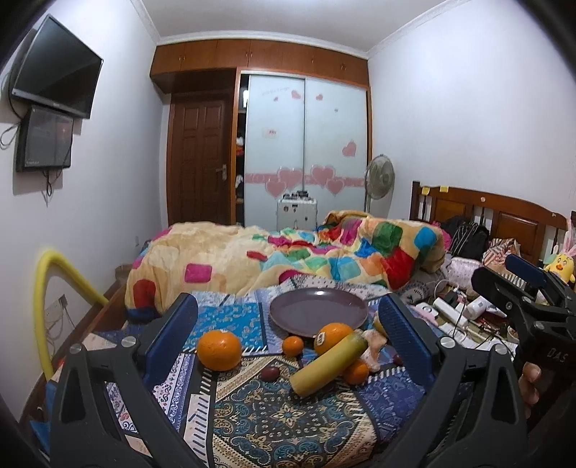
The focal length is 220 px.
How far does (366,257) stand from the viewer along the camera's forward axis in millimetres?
823

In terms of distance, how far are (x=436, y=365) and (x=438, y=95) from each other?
196.5 centimetres

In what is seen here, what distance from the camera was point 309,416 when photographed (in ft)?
0.615

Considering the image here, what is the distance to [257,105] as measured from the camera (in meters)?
2.003

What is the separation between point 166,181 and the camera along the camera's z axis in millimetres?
2488

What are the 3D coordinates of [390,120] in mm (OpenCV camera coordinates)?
(1048, -1150, 1897)

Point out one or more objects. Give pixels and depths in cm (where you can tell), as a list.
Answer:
- purple plate (318,313): 41.8 cm
- colourful quilt (288,259)
- yellow tube (39,294)

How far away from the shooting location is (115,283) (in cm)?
132.9

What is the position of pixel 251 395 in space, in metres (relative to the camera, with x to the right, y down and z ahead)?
(-0.047, 0.206, 0.220)

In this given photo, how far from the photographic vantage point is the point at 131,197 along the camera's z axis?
1700 mm

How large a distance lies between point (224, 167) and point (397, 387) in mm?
2767

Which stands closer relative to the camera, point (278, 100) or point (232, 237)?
point (232, 237)

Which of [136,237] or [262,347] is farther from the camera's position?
[136,237]

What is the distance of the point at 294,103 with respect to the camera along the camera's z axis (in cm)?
205.8

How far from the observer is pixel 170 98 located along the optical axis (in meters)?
2.226

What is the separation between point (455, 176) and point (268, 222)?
1.781 metres

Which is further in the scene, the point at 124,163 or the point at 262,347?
the point at 124,163

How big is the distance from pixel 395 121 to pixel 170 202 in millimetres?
2794
